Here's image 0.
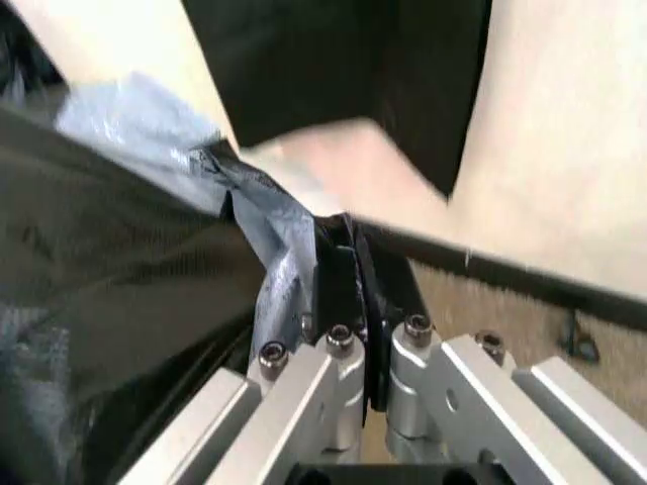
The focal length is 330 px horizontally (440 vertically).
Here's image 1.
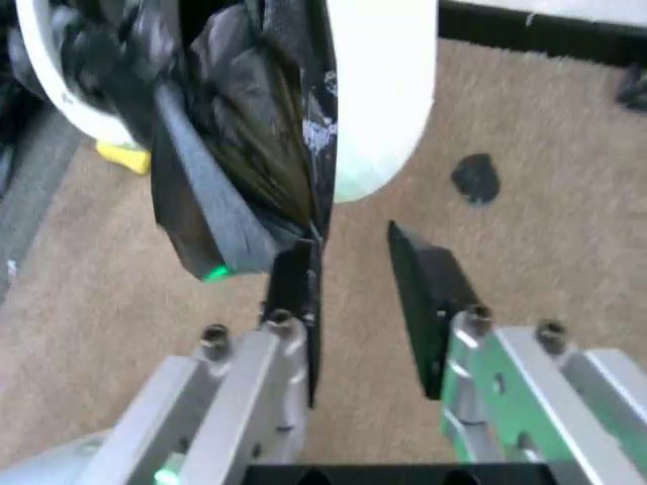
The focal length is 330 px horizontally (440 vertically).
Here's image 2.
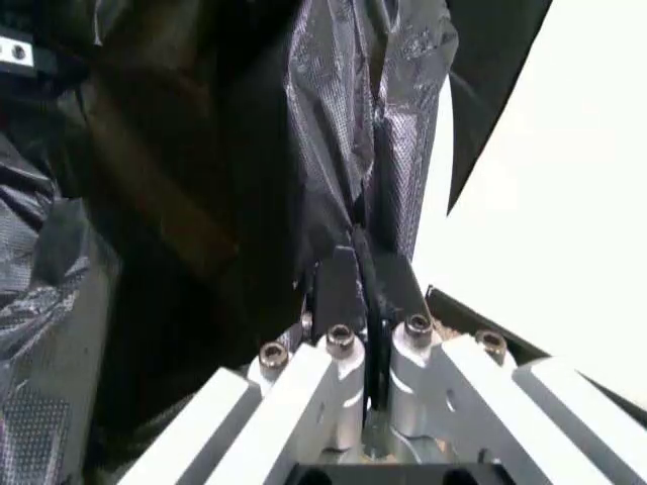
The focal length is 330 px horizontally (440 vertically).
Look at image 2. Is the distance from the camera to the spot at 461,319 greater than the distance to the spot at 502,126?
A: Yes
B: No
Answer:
A
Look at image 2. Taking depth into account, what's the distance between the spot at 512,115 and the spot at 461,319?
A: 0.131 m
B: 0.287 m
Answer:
B
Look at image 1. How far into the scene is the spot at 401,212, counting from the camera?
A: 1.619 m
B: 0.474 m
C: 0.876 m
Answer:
B
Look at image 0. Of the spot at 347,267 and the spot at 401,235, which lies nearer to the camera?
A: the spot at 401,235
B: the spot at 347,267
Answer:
B
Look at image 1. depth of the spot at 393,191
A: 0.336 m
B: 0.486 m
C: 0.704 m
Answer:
B
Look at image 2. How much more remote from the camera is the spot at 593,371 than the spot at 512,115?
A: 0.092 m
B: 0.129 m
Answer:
B
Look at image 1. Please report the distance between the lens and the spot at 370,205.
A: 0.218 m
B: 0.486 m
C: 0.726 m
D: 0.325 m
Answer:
B
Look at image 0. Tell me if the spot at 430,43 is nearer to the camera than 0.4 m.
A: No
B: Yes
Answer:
B
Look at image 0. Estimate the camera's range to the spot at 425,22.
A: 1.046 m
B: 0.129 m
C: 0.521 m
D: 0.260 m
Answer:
D
